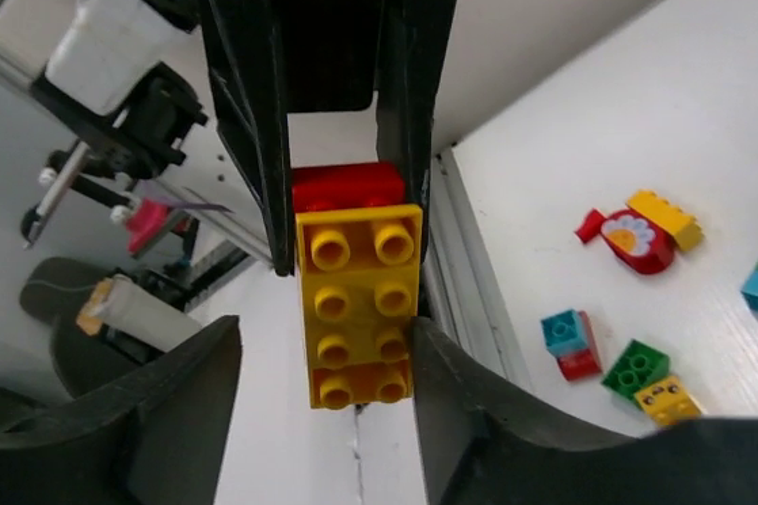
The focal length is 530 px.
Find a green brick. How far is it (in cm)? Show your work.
Pixel: (640, 364)
Endpoints: (621, 396), (655, 348)
Size in pixels = √((655 - 621)² + (396 - 348)²) = 59 px
Real size ≈ 4.7 cm
Distance from the camera = focal length × real size / size in pixels = 530 × 4.7 / 59 = 42.2 cm
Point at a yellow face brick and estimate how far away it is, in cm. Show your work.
Pixel: (665, 401)
Endpoints: (648, 413), (688, 393)
Size in pixels = √((688 - 648)² + (413 - 393)²) = 45 px
Real size ≈ 3.1 cm
Distance from the camera = focal length × real size / size in pixels = 530 × 3.1 / 45 = 36.5 cm
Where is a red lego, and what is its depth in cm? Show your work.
Pixel: (369, 183)
Endpoints: (293, 190), (403, 182)
Size in pixels = √((403 - 293)² + (190 - 182)²) = 110 px
Real size ≈ 3.1 cm
Distance from the camera = focal length × real size / size in pixels = 530 × 3.1 / 110 = 14.9 cm
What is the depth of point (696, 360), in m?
0.417
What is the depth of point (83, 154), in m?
0.911
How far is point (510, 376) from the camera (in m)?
0.529
